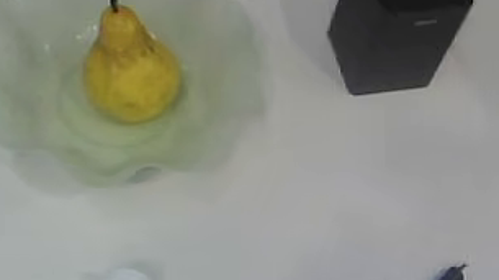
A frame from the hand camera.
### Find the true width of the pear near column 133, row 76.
approximately 2.6 in

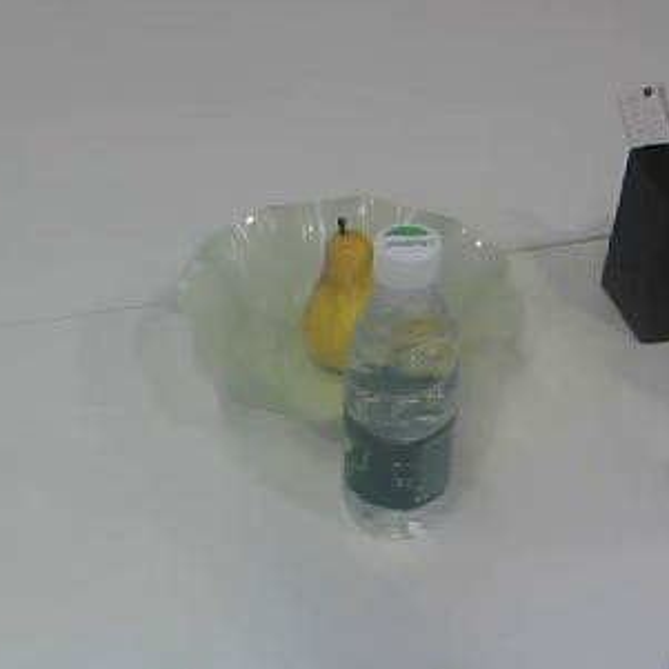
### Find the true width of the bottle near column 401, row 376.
approximately 2.2 in

